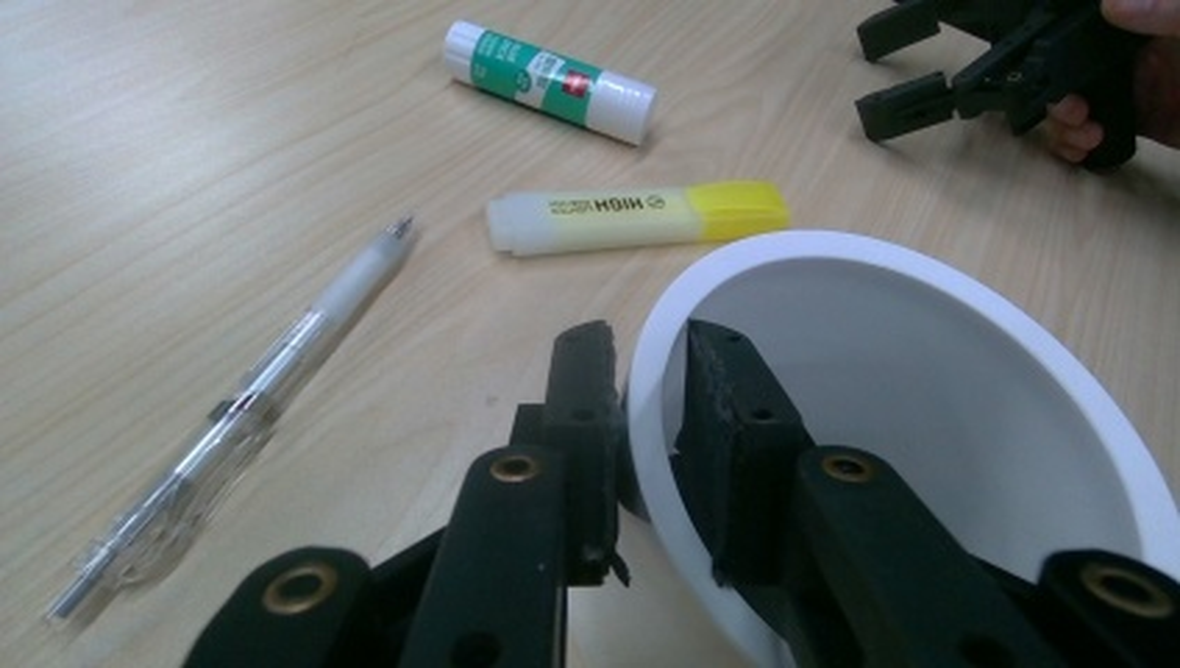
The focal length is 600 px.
<question>Measure the width of the yellow highlighter from the image. [meters]</question>
<answer>about 0.021 m</answer>
<question>Which sits further from the lens, the yellow highlighter or the pen near column 148, row 535?</question>
<answer>the yellow highlighter</answer>
<question>How long is the yellow highlighter in reality (meters)?</question>
<answer>about 0.119 m</answer>
